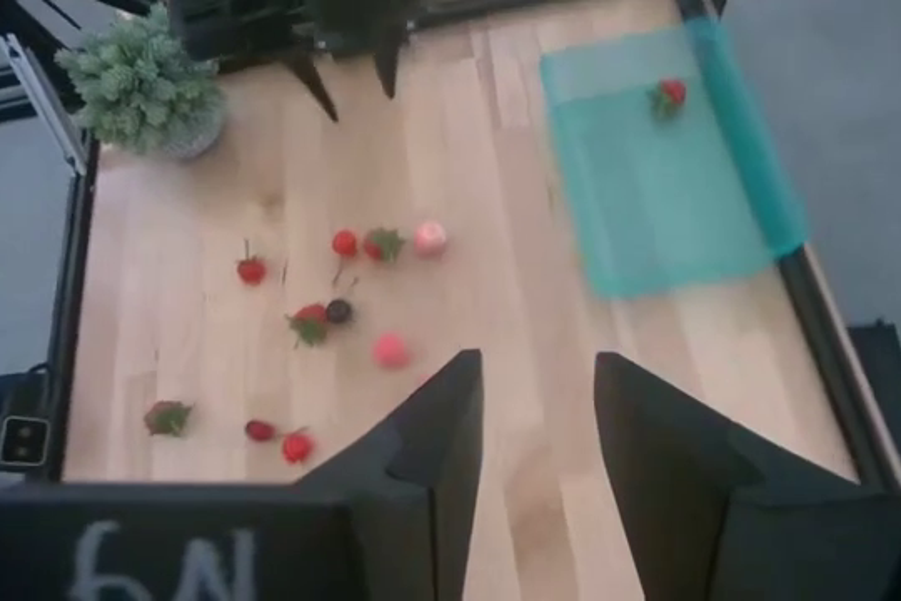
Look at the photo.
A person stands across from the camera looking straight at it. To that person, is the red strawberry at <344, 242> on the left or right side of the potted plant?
Left.

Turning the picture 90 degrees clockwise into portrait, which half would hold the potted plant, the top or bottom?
Top.

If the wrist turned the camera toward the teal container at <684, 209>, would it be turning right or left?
Right.

